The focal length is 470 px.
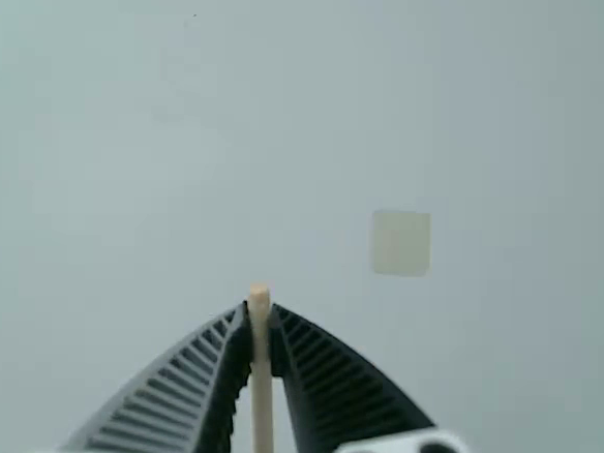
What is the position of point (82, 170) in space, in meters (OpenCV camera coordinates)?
(-0.162, -0.041, 0.344)

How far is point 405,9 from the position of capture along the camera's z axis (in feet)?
1.218

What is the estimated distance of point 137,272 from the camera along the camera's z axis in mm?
345

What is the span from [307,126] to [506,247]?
0.596 ft

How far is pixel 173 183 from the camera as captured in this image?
35.4 centimetres

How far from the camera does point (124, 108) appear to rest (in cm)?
35.4

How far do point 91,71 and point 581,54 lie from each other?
1.267 ft

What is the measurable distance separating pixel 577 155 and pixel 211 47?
30.1 centimetres

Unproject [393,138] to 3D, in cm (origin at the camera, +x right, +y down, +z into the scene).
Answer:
(7.2, -6.9, 36.7)

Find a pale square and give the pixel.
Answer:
(401, 241)

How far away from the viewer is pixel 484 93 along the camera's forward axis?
0.375 meters

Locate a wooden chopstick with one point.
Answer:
[260, 386]

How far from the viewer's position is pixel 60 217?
1.120 feet

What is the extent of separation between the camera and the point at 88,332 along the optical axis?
0.341 m

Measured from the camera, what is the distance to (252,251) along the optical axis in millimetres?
352

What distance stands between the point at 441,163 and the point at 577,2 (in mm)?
175
